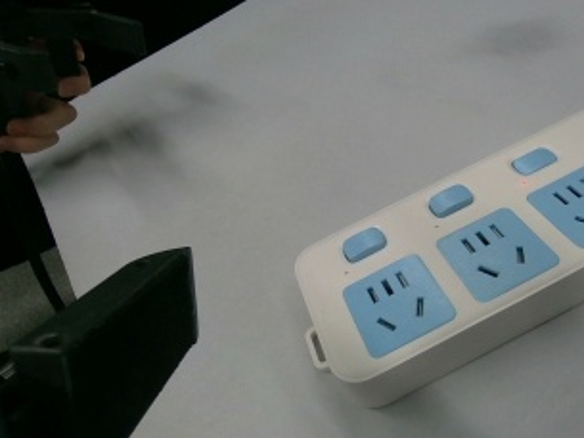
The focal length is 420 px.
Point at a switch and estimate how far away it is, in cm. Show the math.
Location: (449, 201)
Opposite edges: (432, 209), (468, 191)
Size in pixels = sqrt((468 - 432)**2 + (209 - 191)**2) = 40 px
Real size ~ 1.7 cm
Depth = focal length * real size / size in pixels = 420 * 1.7 / 40 = 17.9 cm
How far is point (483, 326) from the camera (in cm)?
14.5
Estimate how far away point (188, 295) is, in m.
0.090
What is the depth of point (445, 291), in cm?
15.3
